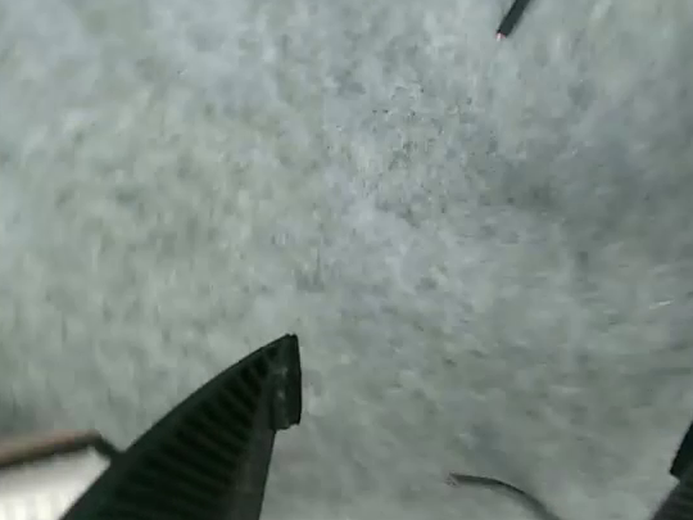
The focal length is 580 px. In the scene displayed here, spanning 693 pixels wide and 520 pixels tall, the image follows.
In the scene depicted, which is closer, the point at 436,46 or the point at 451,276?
the point at 436,46

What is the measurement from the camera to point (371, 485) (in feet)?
0.772

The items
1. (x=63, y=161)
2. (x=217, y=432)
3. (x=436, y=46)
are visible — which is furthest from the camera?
(x=63, y=161)

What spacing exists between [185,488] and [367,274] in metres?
0.115

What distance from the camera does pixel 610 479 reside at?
228 mm

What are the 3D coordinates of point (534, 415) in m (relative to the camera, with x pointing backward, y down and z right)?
(-0.215, 0.058, 0.070)

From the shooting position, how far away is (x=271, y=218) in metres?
0.186

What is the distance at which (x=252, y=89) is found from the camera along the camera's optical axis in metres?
0.168

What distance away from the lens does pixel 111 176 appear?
182 millimetres

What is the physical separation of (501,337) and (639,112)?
8.3 centimetres

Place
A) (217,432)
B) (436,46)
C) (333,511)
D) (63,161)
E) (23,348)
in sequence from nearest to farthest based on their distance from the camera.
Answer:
(217,432) < (436,46) < (63,161) < (23,348) < (333,511)

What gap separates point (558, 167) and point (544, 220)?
0.017m

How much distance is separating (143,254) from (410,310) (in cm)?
9.1

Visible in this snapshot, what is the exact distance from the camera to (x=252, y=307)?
20.0cm

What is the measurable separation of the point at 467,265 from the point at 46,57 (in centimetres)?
14.1

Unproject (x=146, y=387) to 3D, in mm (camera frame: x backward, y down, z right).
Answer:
(-217, 48, -75)

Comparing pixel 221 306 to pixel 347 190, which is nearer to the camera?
pixel 347 190

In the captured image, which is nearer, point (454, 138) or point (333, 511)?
point (454, 138)

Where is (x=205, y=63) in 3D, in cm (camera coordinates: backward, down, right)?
(-16.6, -5.6, -4.0)

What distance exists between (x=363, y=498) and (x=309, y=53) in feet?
0.574

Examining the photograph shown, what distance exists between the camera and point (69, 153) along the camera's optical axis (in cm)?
18.0

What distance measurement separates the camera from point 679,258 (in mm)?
183

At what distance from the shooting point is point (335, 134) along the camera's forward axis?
17.2 centimetres
